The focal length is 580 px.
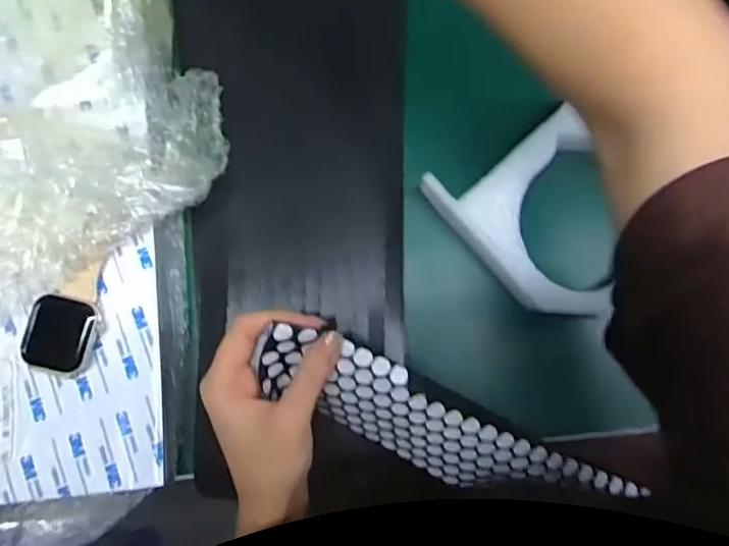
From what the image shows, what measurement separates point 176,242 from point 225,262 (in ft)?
0.103

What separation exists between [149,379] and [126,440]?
35mm

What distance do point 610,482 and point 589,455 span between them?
0.042m

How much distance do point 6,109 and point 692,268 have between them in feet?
1.175

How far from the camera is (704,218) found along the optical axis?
0.601ft

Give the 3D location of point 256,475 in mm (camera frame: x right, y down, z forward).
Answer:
(-55, 104, 294)

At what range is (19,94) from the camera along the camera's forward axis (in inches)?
13.23

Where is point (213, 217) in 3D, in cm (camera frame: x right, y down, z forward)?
(-9.6, -3.5, 36.5)

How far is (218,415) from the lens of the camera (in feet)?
0.959

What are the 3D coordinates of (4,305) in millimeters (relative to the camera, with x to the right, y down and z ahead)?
(-197, 18, 315)

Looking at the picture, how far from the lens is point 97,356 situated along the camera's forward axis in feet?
1.062

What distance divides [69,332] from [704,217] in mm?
301

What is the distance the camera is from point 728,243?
177mm

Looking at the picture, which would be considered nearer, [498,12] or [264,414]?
[498,12]

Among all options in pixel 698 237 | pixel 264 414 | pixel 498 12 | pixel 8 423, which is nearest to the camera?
pixel 698 237

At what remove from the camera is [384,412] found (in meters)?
0.317

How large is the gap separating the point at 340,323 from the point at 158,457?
4.97 inches

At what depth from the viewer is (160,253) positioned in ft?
1.102

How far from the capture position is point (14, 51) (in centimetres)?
33.7

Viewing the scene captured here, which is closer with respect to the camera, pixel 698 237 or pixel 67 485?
pixel 698 237

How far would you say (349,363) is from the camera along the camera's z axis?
0.300m

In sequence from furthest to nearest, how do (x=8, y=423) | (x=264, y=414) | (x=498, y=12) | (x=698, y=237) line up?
(x=8, y=423) → (x=264, y=414) → (x=498, y=12) → (x=698, y=237)
